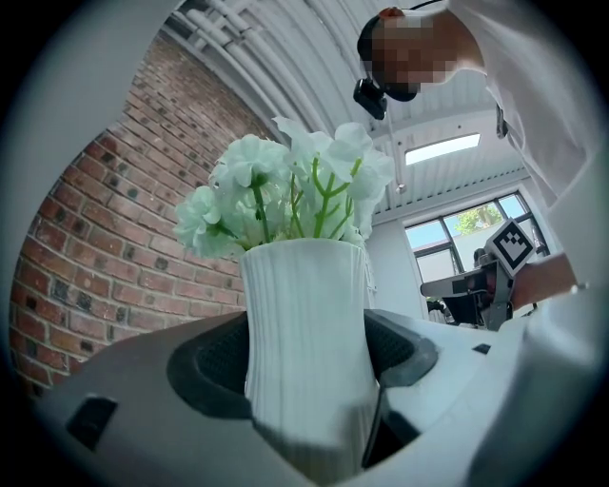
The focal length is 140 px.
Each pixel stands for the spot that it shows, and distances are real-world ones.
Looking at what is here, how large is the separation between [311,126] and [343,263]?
1.83m

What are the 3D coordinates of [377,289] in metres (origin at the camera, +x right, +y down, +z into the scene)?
(1.317, 0.893, 2.404)

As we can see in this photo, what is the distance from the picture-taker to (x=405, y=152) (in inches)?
52.07

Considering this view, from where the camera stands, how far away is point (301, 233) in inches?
2.93

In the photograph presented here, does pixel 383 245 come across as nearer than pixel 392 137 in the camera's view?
No

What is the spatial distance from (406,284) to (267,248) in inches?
114.59

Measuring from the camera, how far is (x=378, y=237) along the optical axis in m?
2.83

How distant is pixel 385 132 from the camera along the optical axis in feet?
4.32

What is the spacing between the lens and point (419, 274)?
7.084ft

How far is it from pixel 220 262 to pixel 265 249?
22.40 inches

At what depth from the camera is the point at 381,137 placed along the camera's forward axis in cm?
135.3

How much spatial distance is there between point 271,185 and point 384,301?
2.83 m

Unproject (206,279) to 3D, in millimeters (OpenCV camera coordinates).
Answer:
(-361, 139, 454)

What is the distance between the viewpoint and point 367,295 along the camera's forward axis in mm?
1451

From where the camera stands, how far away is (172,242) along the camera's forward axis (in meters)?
0.38

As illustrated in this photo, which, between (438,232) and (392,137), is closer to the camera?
(392,137)

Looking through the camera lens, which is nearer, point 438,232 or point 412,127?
point 412,127

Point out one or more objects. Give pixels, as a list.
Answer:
- flowers (290, 195)
